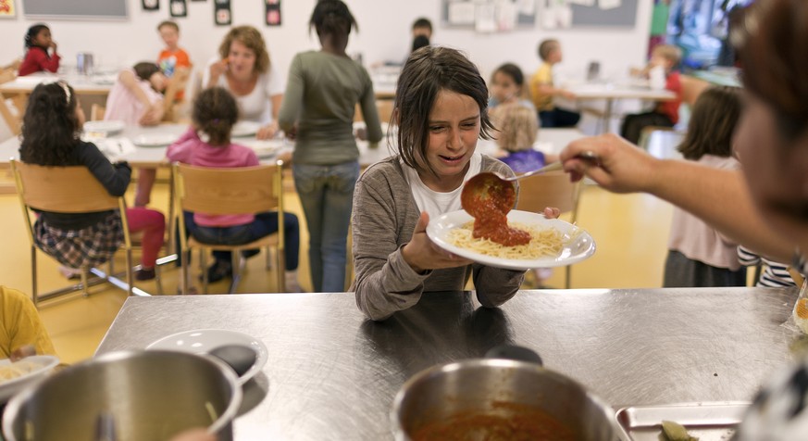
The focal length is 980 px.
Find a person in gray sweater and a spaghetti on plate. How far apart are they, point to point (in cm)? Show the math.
Person in gray sweater: pixel (424, 189), depth: about 163.2 cm
Spaghetti on plate: pixel (515, 252), depth: about 140.3 cm
Difference across the image: about 15.9 cm
Depth difference = 163.2 - 140.3 = 22.9 cm
Straight-line distance = sqrt(difference across the image^2 + depth difference^2) = sqrt(15.9^2 + 22.9^2) = 27.9 cm
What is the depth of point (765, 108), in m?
0.892
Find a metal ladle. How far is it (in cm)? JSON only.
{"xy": [502, 187], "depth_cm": 153.3}
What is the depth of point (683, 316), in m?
1.566
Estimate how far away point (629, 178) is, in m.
1.284
